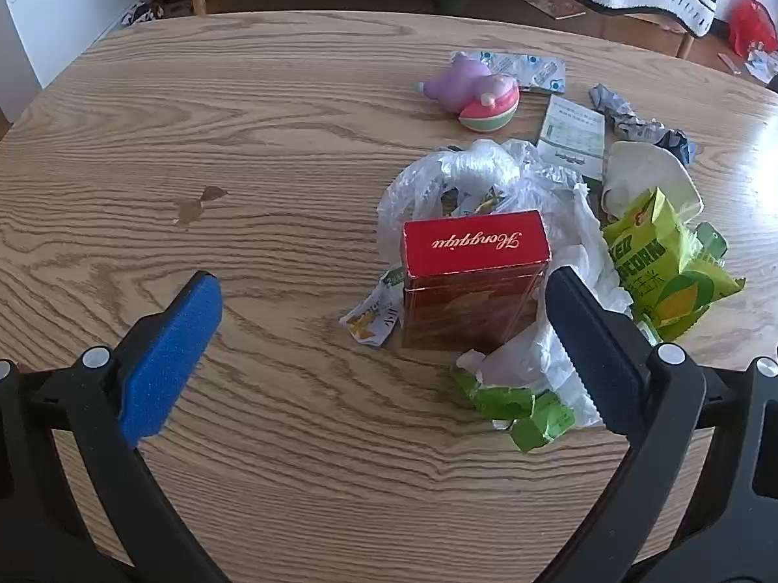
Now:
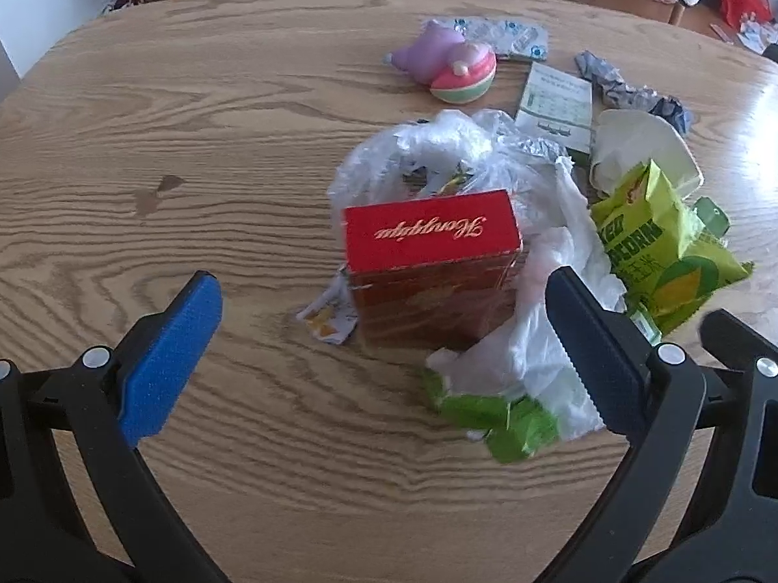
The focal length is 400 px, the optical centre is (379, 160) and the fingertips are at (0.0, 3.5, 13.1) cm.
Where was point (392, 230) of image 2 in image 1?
[446, 241]
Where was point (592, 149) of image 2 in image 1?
[604, 177]
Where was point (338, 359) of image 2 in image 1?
[375, 359]
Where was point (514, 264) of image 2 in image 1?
[540, 275]
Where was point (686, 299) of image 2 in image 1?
[685, 311]
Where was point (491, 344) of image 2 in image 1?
[518, 343]
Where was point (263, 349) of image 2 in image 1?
[305, 350]
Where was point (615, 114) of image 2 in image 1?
[625, 145]
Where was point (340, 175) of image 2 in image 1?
[390, 194]
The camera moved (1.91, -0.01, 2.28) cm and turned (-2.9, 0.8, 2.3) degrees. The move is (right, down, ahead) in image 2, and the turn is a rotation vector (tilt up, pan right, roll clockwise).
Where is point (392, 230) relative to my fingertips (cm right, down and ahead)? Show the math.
Same point in image 1: (446, 241)
Lens distortion: small
Corrected for the turn = (446, 241) rotated by (2.9, -0.8, -2.3) degrees = (442, 217)
Shift in x = 442 - 392 = 50 px
Pixels from centre = 442 - 379 = 63 px
Depth = (focal length × move right - pixels from centre × move ahead) / shift = (400 × 1.91 - 63 × 2.28) / 50 = (764 - 143.64) / 50 = 620.36 / 50 = 12.4 cm
Right of the camera = (x - centre x) × depth / focal length = (392 - 379) × 12.4 / 400 = 0.4 cm
Down from the camera = (y - centre y) × depth / focal length = (230 - 160) × 12.4 / 400 = 2.2 cm
Offset = (right, down, depth) - fingertips = (0.4, 2.2, 12.4) - (0.0, 3.5, 13.1) = (0.4, -1.3, -0.7) cm
Between the fingers? maybe
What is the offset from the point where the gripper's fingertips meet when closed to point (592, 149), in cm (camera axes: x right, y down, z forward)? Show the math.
Same point in image 1: (604, 177)
Lens distortion: too large to triangulate
Estimated depth ≈ 23.6 cm
Right of the camera ≈ 14.0 cm
Down from the camera ≈ -0.8 cm
Offset = (right, down, depth) - fingertips = (14.0, -0.8, 23.6) - (0.0, 3.5, 13.1) = (14.0, -4.3, 10.5) cm
Between the fingers? no
